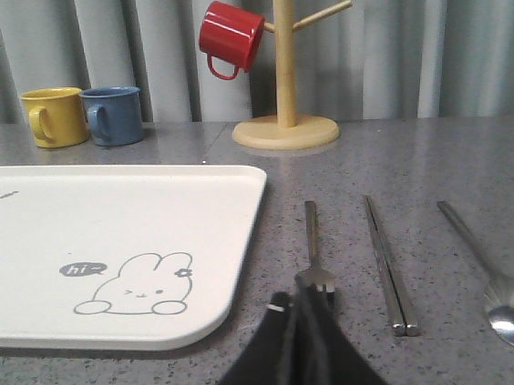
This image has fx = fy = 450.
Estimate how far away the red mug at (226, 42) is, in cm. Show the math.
True size ~ 7.5 cm
Edge pixels: (199, 33), (256, 52)
Apparent size = sqrt((256 - 199)**2 + (52 - 33)**2) = 60 px
Depth = focal length * true size / apparent size = 450 * 7.5 / 60 = 56.2 cm
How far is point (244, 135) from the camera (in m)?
0.59
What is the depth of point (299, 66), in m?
0.68
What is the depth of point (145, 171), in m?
0.47
